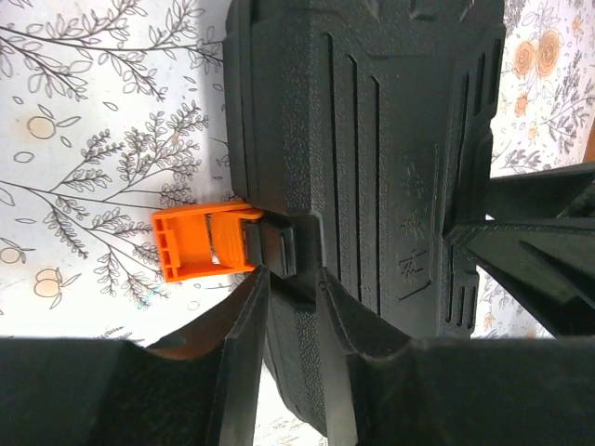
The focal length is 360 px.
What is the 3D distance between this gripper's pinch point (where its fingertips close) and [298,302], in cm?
2.4

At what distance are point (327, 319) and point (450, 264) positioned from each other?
13.9 cm

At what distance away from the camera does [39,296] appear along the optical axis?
158 millimetres

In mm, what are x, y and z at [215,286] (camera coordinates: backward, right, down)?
(-205, -48, 33)

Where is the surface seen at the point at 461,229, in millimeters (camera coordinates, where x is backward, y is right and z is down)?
(-190, 85, 1)

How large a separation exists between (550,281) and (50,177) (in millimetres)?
235

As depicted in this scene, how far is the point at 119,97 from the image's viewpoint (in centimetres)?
15.6

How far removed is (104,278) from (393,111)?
0.505 feet

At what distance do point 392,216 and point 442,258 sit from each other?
5.1 cm

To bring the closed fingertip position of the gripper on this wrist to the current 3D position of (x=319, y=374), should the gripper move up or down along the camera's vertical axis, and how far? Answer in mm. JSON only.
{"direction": "down", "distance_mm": 55}

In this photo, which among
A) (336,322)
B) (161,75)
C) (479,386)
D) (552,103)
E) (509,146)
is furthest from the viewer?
(552,103)

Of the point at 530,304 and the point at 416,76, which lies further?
the point at 530,304

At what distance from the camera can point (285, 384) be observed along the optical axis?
7.83 inches

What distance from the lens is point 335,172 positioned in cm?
14.8

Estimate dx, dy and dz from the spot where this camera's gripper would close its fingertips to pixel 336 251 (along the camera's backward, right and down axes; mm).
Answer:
(-9, 19, -8)

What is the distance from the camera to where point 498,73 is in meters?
0.187

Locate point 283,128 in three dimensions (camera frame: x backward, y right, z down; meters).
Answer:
(-0.136, -0.006, -0.037)

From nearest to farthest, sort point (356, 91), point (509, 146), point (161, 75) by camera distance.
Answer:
point (356, 91), point (161, 75), point (509, 146)

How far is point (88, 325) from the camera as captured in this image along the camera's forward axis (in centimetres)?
17.3

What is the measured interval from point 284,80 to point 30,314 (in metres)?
0.149

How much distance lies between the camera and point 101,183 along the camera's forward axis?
0.161m

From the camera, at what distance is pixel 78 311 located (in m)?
0.169

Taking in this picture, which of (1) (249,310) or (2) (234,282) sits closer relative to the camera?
(1) (249,310)

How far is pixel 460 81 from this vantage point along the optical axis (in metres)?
0.174

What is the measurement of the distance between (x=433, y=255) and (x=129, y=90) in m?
0.172

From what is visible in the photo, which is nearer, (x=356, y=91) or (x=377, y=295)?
(x=356, y=91)

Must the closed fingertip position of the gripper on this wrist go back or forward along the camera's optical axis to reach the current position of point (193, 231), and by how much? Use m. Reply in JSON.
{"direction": "forward", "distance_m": 0.026}
